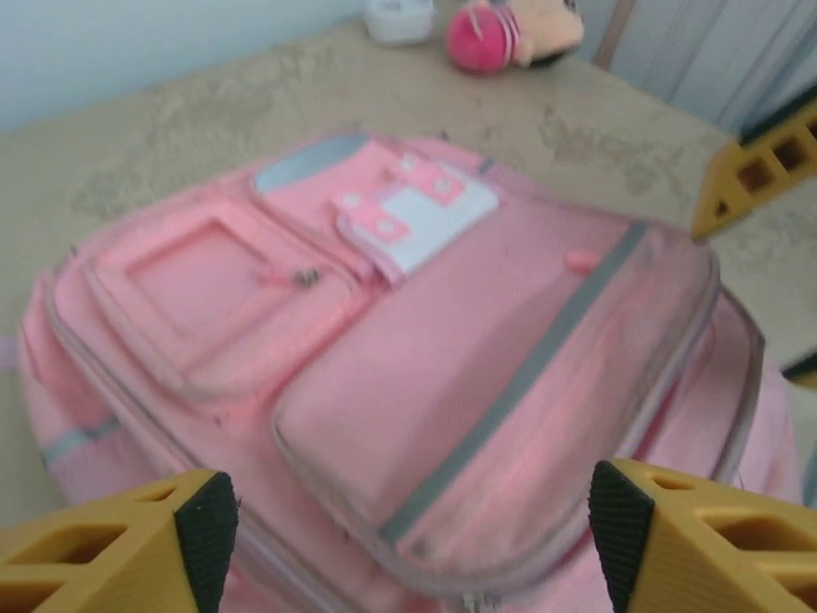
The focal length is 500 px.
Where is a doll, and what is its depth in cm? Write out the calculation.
Location: (511, 26)
Endpoints: (448, 37), (582, 37)
Span in the image = 582 - 448 = 134 px
Physical span ≈ 17.0 cm
Distance = focal length × physical span / span in the image = 500 × 17.0 / 134 = 63.4 cm
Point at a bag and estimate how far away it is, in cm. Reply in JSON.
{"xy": [447, 383], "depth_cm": 22.9}
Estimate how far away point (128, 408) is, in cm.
25.1
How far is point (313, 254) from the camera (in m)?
0.310
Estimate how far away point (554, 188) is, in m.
0.519
